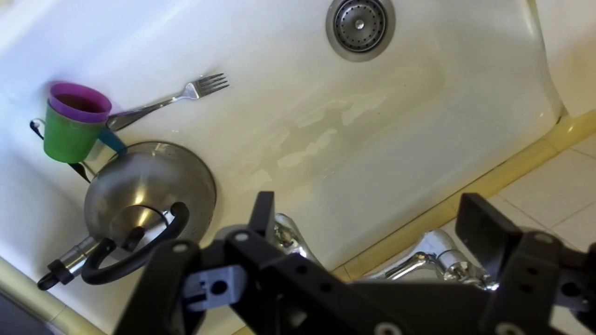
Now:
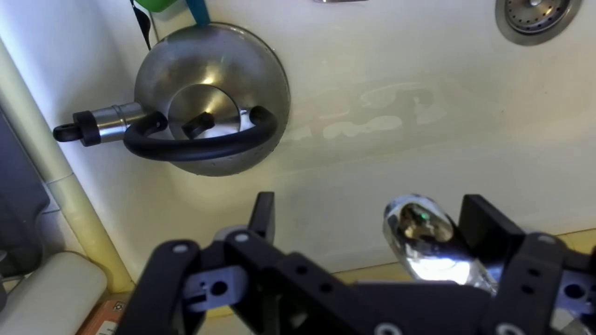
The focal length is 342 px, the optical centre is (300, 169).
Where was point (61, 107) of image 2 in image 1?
[39, 263]
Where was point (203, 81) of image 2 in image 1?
[130, 201]
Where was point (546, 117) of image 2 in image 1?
[416, 102]
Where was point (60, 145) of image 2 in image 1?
[48, 290]
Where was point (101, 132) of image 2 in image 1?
[71, 270]
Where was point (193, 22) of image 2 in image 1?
[114, 152]
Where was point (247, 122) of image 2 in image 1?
[171, 218]
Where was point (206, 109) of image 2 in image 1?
[136, 223]
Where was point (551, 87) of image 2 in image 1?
[407, 79]
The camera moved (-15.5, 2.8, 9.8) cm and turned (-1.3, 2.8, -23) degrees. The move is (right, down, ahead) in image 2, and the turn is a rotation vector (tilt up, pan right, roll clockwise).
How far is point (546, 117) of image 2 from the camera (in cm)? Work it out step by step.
Same point in image 1: (416, 102)
Lens distortion: small
Corrected for the turn = (416, 102) rotated by (1.3, -2.8, 23) degrees = (417, 142)
Disparity in x = 417 - 546 = -129 px
Pixels from centre = 417 - 300 = 117 px
Depth = (focal length · move right - pixels from centre · move ahead) / disparity = (342 · (-15.5) - 117 · 9.8) / (-129) = (-5301 - 1146.6) / (-129) = -6447.6 / (-129) = 50.0 cm
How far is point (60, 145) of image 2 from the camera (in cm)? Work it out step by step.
Same point in image 1: (48, 290)
Lens distortion: small
Corrected for the turn = (48, 290) rotated by (1.3, -2.8, 23) degrees = (-4, 171)
Disparity in x = -4 - 60 = -64 px
Pixels from centre = -4 - 300 = -304 px
Depth = (focal length · move right - pixels from centre · move ahead) / disparity = (342 · (-15.5) - (-304) · 9.8) / (-64) = (-5301 - (-2979.2)) / (-64) = -2321.8 / (-64) = 36.3 cm
